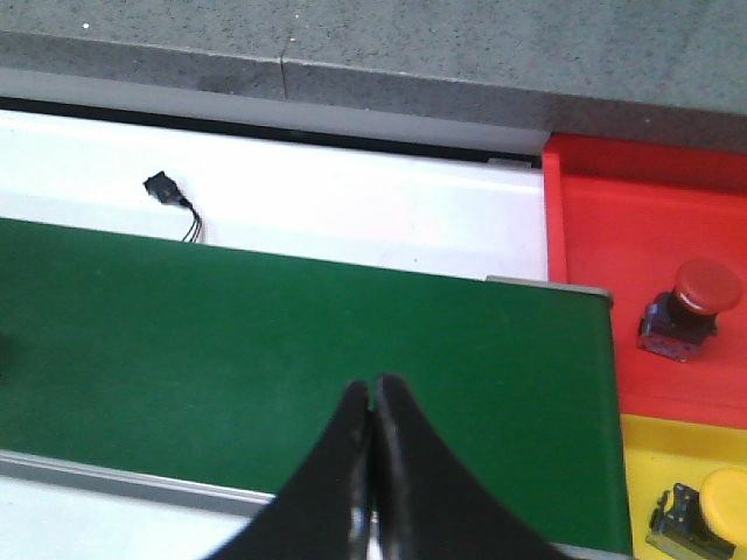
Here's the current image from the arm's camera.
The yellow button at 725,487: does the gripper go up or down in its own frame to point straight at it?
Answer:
In the gripper's frame, the vertical direction toward the yellow button at 725,487 is down.
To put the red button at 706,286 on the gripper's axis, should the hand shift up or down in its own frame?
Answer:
In the gripper frame, the vertical direction toward the red button at 706,286 is down.
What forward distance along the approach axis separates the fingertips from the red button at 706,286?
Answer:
Measured along the approach axis, the fingertips are short of the red button at 706,286 by 8.8 inches.
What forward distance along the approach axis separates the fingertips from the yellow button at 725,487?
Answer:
Measured along the approach axis, the fingertips are short of the yellow button at 725,487 by 5.0 inches.
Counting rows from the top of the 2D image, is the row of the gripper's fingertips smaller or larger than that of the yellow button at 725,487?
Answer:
The row number is smaller for the gripper's fingertips.
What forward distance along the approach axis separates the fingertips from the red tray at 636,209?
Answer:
Measured along the approach axis, the fingertips are short of the red tray at 636,209 by 14.4 inches.
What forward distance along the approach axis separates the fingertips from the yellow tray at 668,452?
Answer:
Measured along the approach axis, the fingertips are short of the yellow tray at 668,452 by 7.8 inches.
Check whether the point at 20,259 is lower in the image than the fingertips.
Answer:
No.
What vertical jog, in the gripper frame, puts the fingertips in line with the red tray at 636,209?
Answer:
For the arm to point straight at the red tray at 636,209, its up/down shift in the gripper's own frame is 2.1 inches down.
